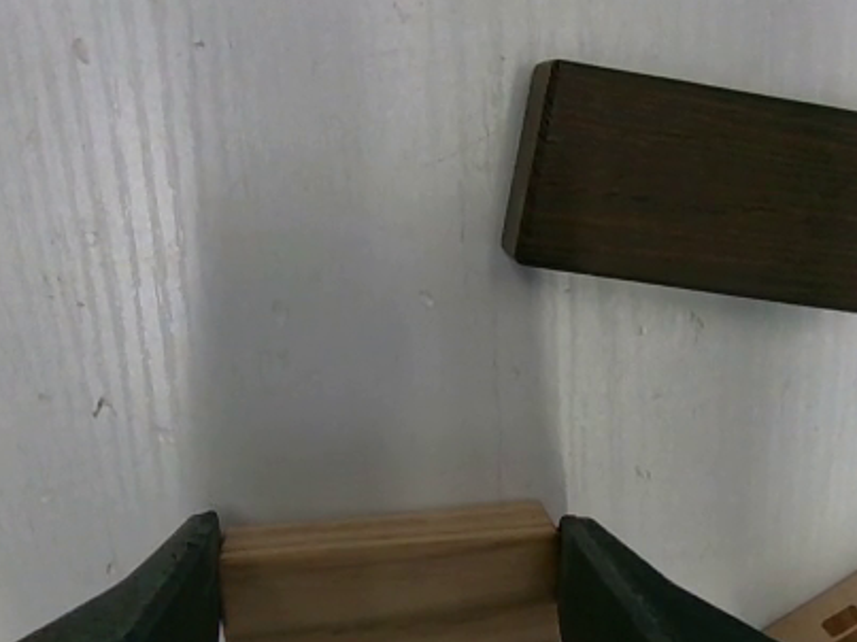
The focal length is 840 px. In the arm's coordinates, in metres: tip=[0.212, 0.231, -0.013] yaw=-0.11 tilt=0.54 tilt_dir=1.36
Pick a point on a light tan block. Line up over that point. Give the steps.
Light tan block: pixel (388, 594)
Going straight down, the gripper lands at: (400, 513)
Offset right in the image ≈ -0.002 m
Offset up in the image ≈ -0.009 m
Image right, in the arm's axes = (cos(yaw), sin(yaw)) = (cos(-0.11), sin(-0.11)) = (0.994, -0.110)
Image up, in the arm's axes = (-sin(yaw), cos(yaw)) = (0.110, 0.994)
Move = offset right · image right + offset up · image up = -0.002 · (0.994, -0.110) + (-0.009) · (0.110, 0.994) = (-0.003, -0.009) m
Target = tip + move = (0.212, 0.231) + (-0.003, -0.009) = (0.209, 0.222) m
Distance to move = √((-0.003)² + (-0.009)²) = 0.009 m
Lined up before the move (within 0.02 m)? 0.009 < 0.02, so yes
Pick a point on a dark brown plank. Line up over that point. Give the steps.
Dark brown plank: pixel (715, 183)
Going straight down, the gripper lands at: (400, 513)
Offset right in the image ≈ 0.047 m
Offset up in the image ≈ 0.058 m
Image right, in the arm's axes = (cos(yaw), sin(yaw)) = (cos(-0.11), sin(-0.11)) = (0.994, -0.110)
Image up, in the arm's axes = (-sin(yaw), cos(yaw)) = (0.110, 0.994)
Move = offset right · image right + offset up · image up = 0.047 · (0.994, -0.110) + 0.058 · (0.110, 0.994) = (0.053, 0.052) m
Target = tip + move = (0.212, 0.231) + (0.053, 0.052) = (0.265, 0.283) m
Distance to move = √(0.053² + 0.052²) = 0.074 m
Lined up before the move (within 0.02 m)? 0.074 ≥ 0.02, so no
